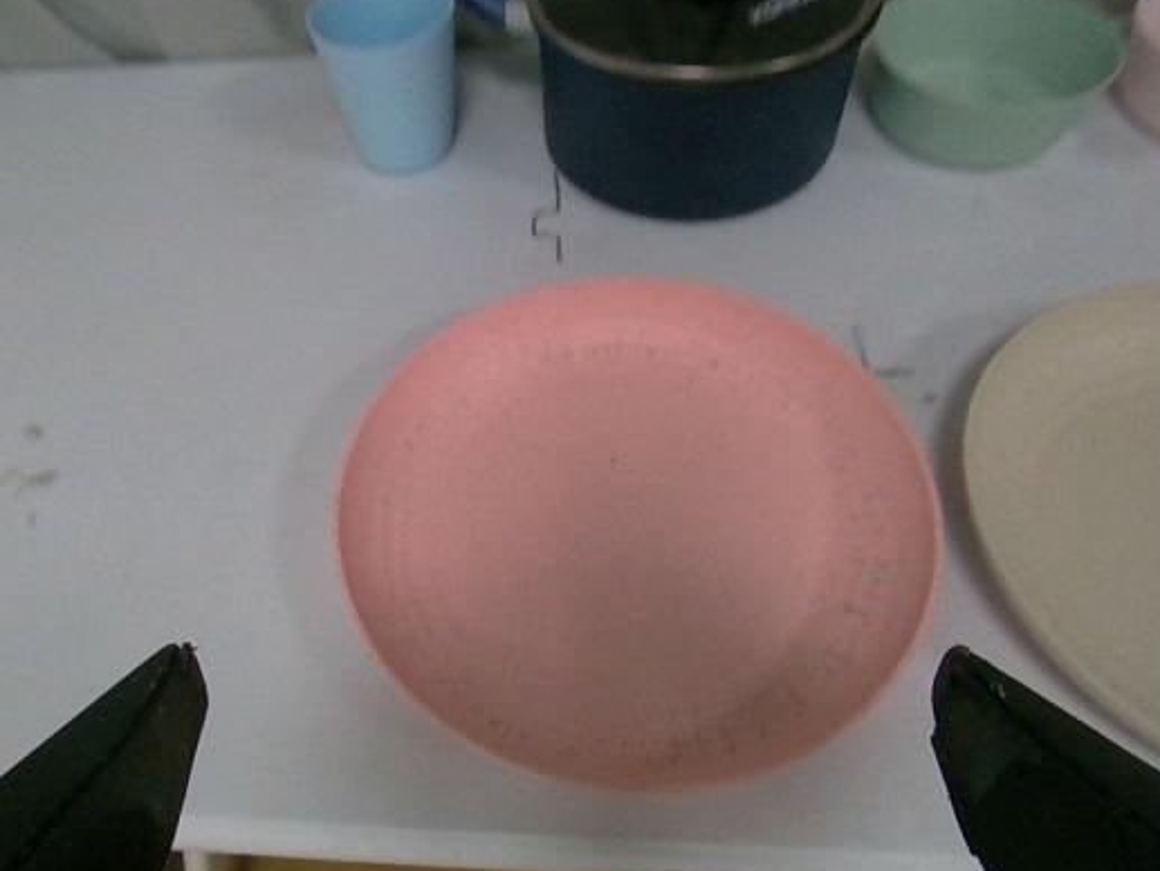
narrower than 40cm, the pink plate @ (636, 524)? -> Yes
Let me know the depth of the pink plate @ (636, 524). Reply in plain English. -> The pink plate @ (636, 524) appears at a camera distance of 36.7cm.
